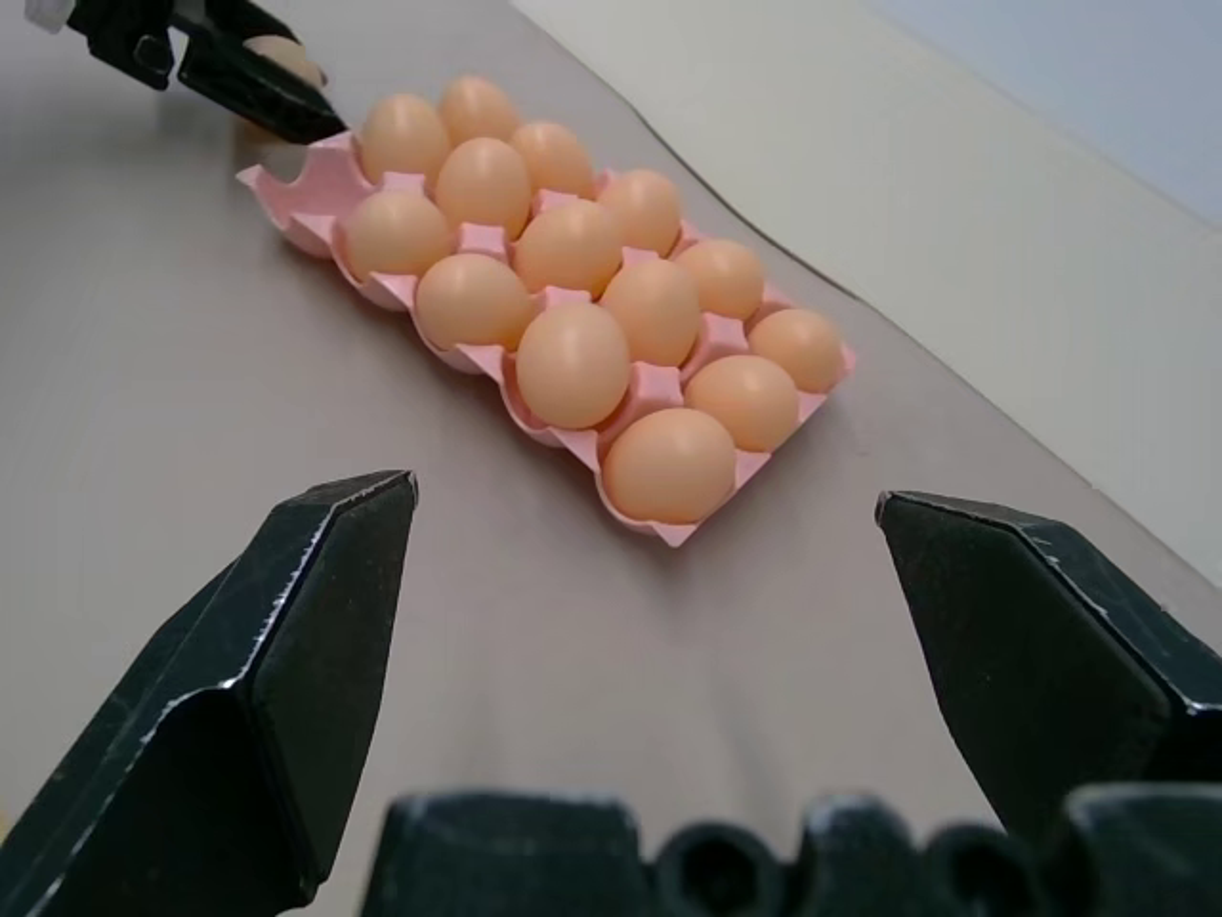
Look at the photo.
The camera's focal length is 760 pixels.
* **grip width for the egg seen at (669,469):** 4.3 centimeters
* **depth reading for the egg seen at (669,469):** 24.4 centimeters
